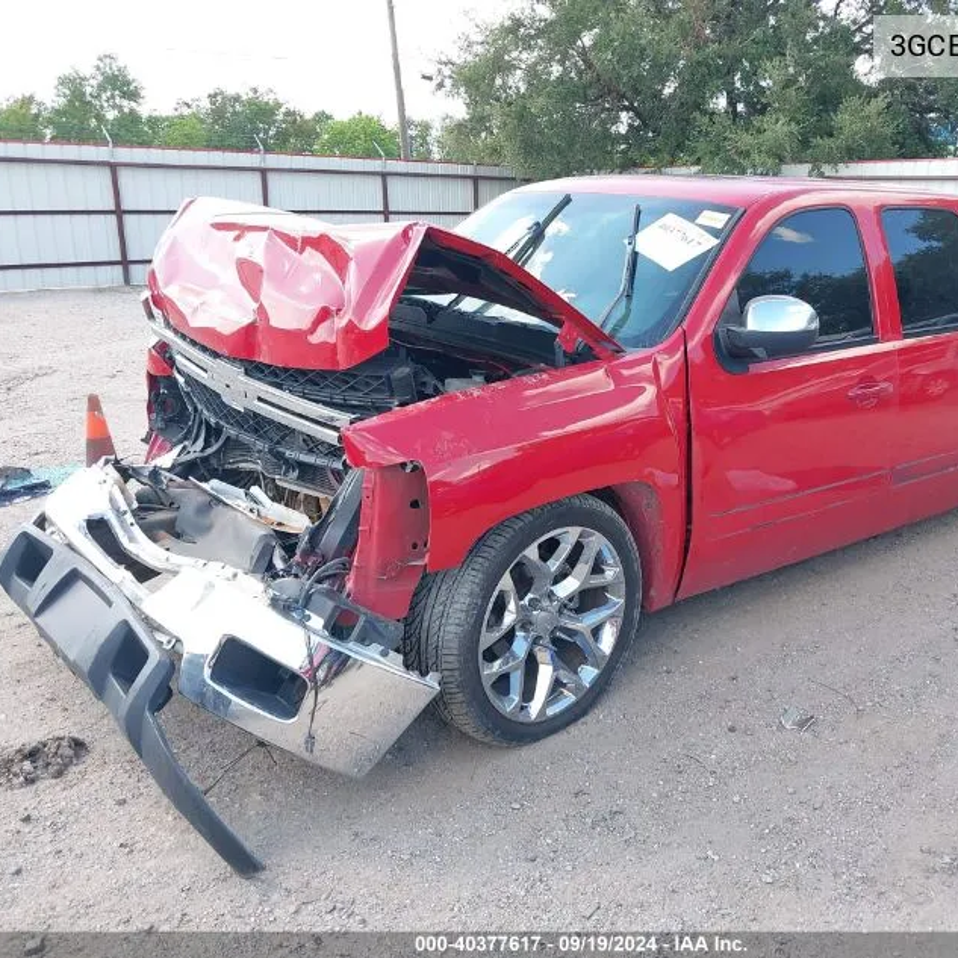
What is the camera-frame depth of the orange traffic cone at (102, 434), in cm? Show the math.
Opposite edges: (91, 393), (92, 465)
True size parallel to the image plane ≈ 28.6 cm
Apparent size = √((92 - 91)² + (465 - 393)²) = 72 px
Focal length ≈ 990 px
Depth = focal length × true size / apparent size = 990 × 28.6 / 72 = 393.2 cm
